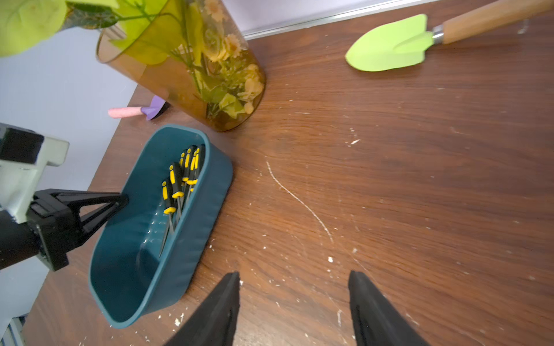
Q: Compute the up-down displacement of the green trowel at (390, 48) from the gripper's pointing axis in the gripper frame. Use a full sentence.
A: In the gripper frame, the vertical correction needed to align with the green trowel at (390, 48) is 112 mm up.
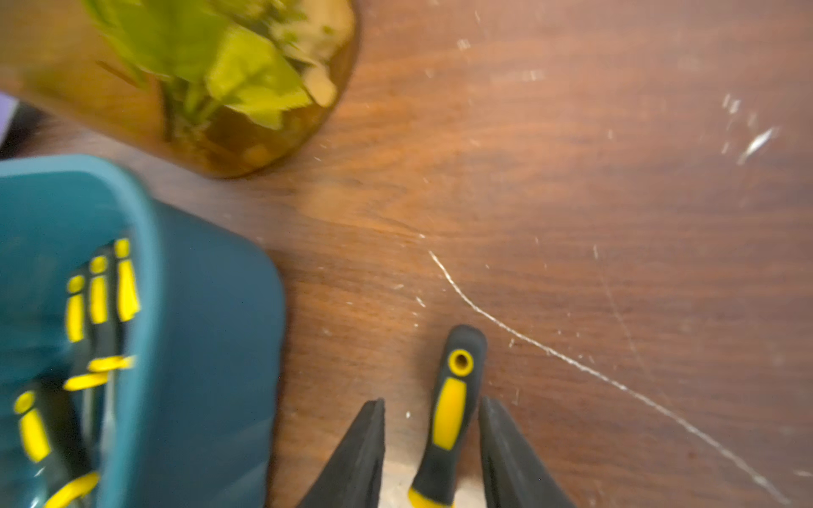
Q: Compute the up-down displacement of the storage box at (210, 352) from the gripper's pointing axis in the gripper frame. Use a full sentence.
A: In the gripper frame, the vertical correction needed to align with the storage box at (210, 352) is 20 mm up.
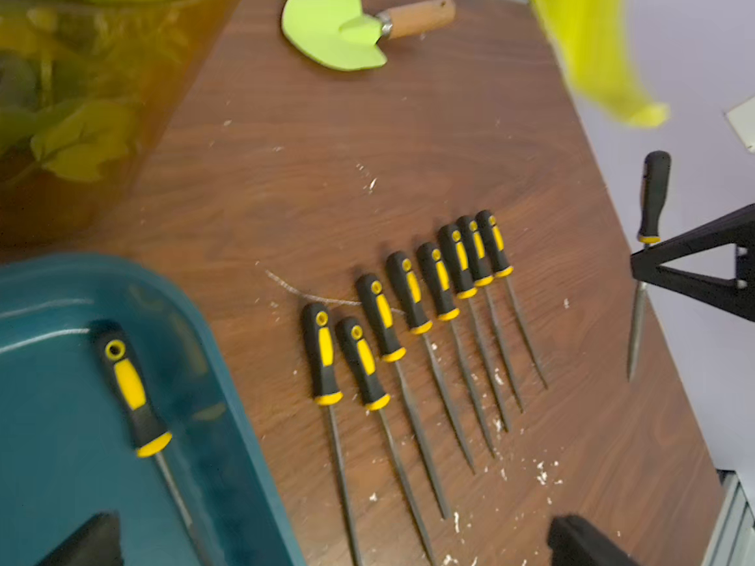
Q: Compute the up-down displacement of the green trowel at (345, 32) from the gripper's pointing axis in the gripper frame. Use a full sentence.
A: In the gripper frame, the vertical correction needed to align with the green trowel at (345, 32) is 91 mm up.
